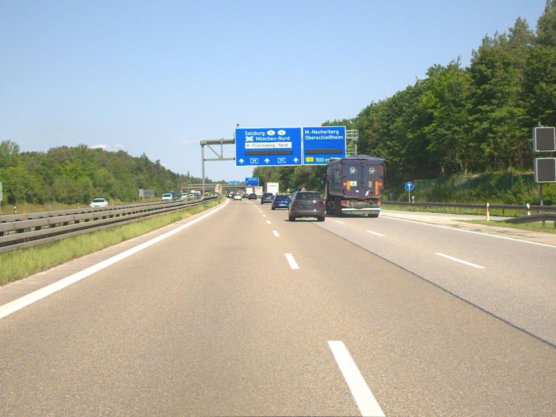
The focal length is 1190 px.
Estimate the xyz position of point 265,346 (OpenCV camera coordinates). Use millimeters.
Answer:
(-120, 1338, 11641)

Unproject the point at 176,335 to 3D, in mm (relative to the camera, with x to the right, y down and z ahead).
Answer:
(-1066, 1317, 12449)

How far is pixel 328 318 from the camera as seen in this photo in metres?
14.2

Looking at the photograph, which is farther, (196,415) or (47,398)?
(47,398)

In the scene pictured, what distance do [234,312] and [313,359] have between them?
4102mm

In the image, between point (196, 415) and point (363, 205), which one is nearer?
point (196, 415)

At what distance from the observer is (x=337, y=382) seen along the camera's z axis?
31.1 ft

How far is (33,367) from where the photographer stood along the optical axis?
10165 millimetres

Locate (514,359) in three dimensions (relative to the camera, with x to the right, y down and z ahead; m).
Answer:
(2.15, 1.36, 10.77)

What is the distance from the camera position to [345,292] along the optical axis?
57.8 ft

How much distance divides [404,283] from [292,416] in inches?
455

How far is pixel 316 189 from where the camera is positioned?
202 ft

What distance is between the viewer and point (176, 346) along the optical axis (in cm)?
1167

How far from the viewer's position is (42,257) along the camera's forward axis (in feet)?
74.4

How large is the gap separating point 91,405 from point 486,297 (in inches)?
378

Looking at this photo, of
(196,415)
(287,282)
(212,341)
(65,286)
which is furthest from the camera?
(287,282)

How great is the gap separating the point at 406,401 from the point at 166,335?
4.33 metres

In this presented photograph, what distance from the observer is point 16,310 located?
14.8 metres

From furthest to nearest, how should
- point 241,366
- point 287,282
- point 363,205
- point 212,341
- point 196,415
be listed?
point 363,205
point 287,282
point 212,341
point 241,366
point 196,415

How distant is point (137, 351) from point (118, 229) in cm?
2418

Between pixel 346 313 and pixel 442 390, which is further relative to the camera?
pixel 346 313

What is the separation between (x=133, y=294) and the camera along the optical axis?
56.4 feet

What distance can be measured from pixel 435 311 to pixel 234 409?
7.14 meters
